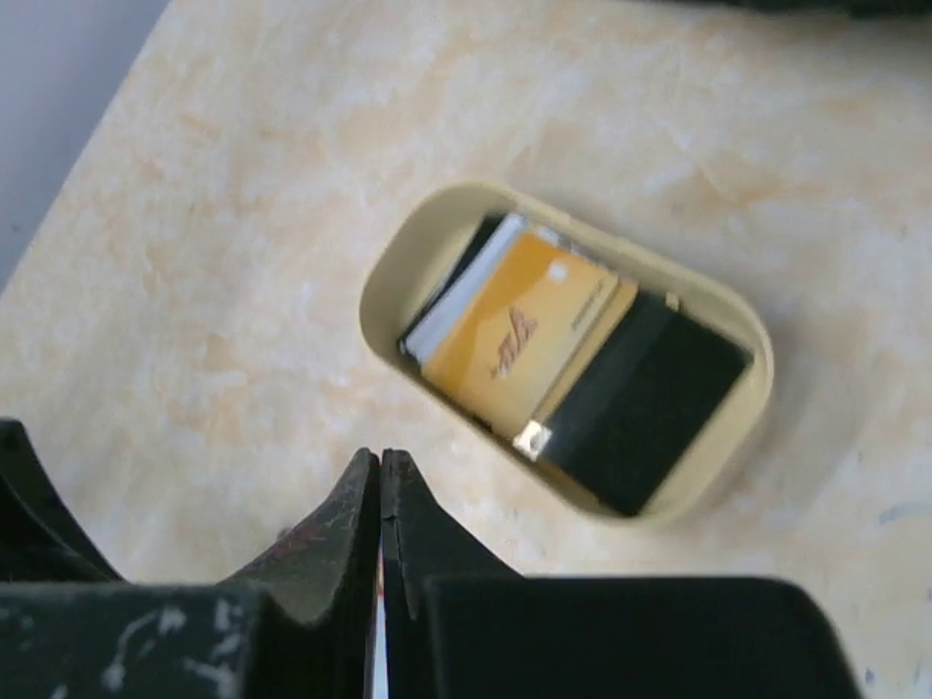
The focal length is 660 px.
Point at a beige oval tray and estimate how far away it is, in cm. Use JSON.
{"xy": [422, 252], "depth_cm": 34.4}
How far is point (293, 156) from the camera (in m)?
0.46
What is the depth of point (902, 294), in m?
0.25
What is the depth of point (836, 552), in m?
0.24
